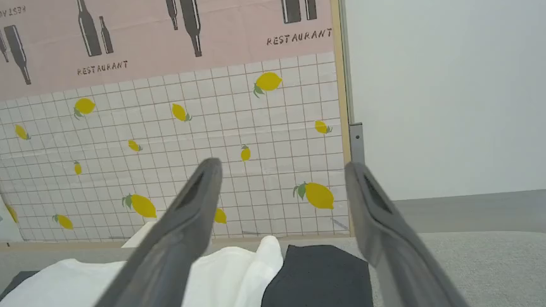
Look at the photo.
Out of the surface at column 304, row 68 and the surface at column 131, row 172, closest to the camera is the surface at column 304, row 68.
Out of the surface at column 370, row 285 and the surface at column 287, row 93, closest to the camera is the surface at column 370, row 285.
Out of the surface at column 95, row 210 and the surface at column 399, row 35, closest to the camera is the surface at column 399, row 35.
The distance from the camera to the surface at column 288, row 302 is 335 millimeters.
